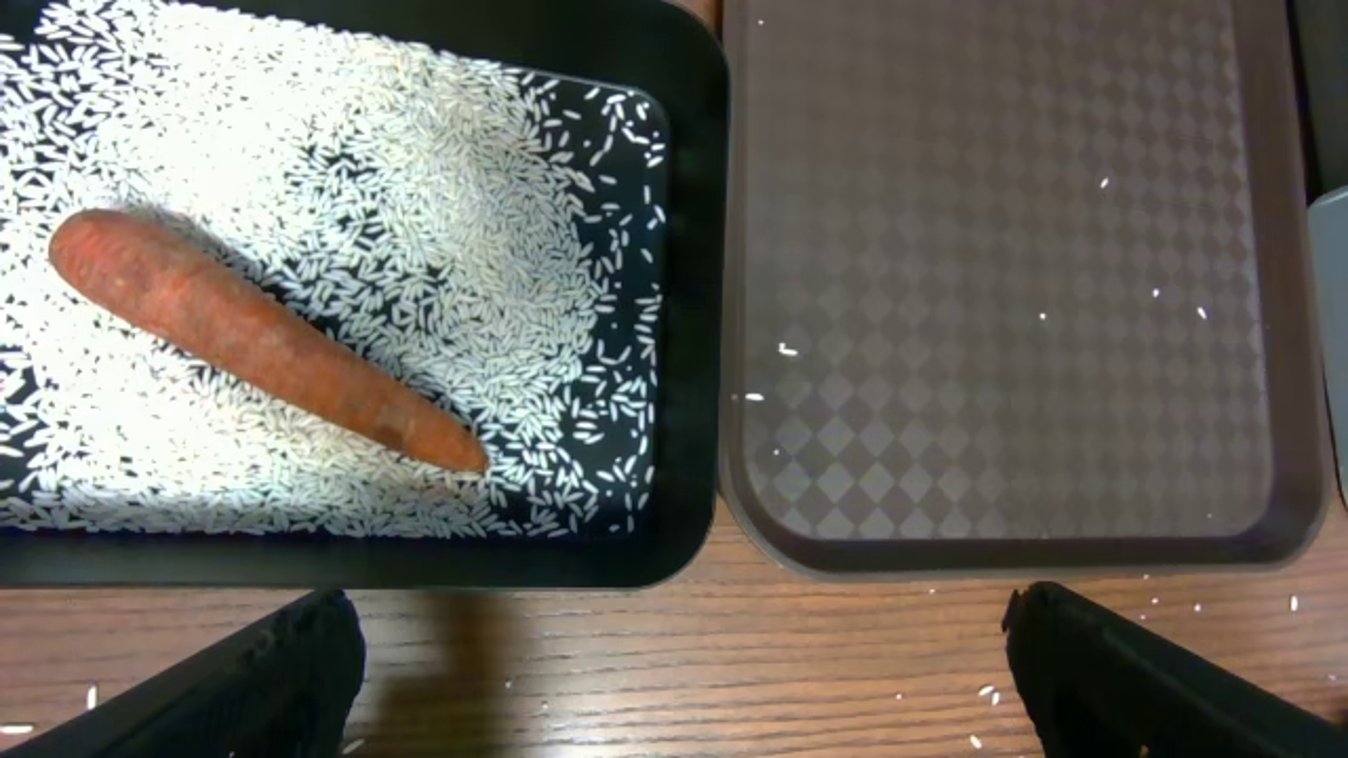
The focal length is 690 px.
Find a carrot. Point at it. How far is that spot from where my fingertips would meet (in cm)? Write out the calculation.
Where the fingertips would meet: pixel (672, 622), depth ≈ 9.5 cm
Carrot: pixel (260, 340), depth ≈ 19.1 cm
Ahead = object depth − fingertip depth = 19.1 − 9.5 = 9.6 cm
Right of the fingertips ≈ -11.7 cm
Down from the fingertips ≈ -4.5 cm
Distance = √(ahead² + right² + down²) = √(9.6² + (-11.7)² + (-4.5)²) = 15.8 cm
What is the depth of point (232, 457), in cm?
20.5
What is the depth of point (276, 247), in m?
0.215
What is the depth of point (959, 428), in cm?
27.8
